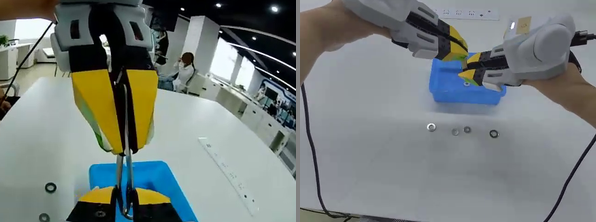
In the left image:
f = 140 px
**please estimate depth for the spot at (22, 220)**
About 8.9 cm.

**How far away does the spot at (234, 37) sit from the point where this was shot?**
About 383.3 cm.

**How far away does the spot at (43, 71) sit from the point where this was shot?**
About 272.8 cm.

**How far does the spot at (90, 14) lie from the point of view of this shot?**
About 9.6 cm.

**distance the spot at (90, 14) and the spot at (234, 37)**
About 545.1 cm.

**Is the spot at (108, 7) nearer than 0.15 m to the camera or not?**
Yes.

